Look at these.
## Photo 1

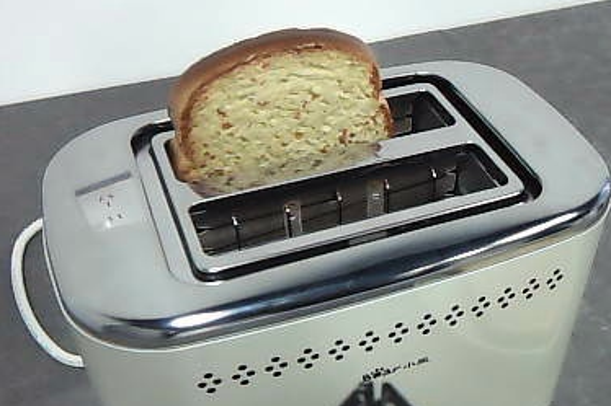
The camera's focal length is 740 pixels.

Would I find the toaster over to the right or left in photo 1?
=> right
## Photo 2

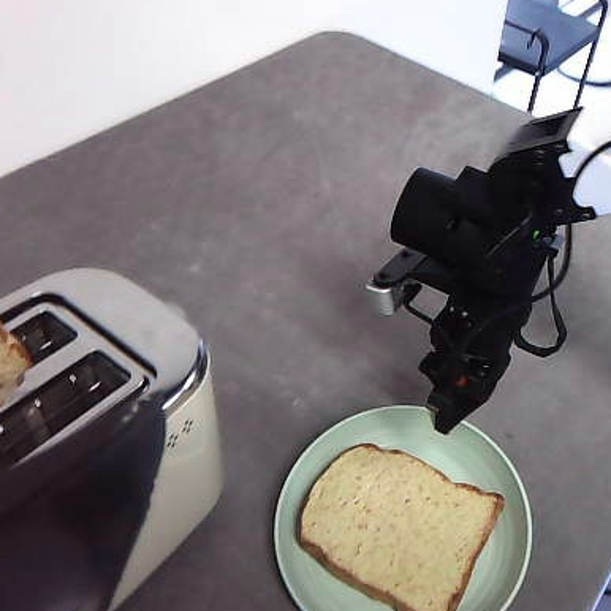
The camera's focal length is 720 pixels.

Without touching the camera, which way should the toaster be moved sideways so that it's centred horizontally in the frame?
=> right
